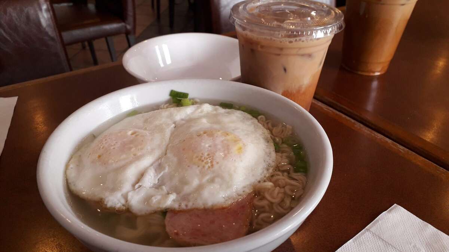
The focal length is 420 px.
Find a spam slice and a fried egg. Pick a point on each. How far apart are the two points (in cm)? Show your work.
Spam slice: at (210, 223), depth ≈ 25.5 cm
Fried egg: at (173, 159), depth ≈ 28.1 cm
Difference across the image ≈ 4.4 cm
Depth difference = 28.1 − 25.5 = 2.6 cm
Distance = √(difference across the image² + depth difference²) = √(4.4² + 2.6²) = 5.1 cm
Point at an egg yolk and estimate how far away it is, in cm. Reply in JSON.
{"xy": [209, 149], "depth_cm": 28.2}
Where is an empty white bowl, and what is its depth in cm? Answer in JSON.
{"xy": [184, 58], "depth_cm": 44.9}
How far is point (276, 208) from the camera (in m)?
0.271
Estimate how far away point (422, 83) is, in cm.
43.0
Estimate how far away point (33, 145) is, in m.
0.339
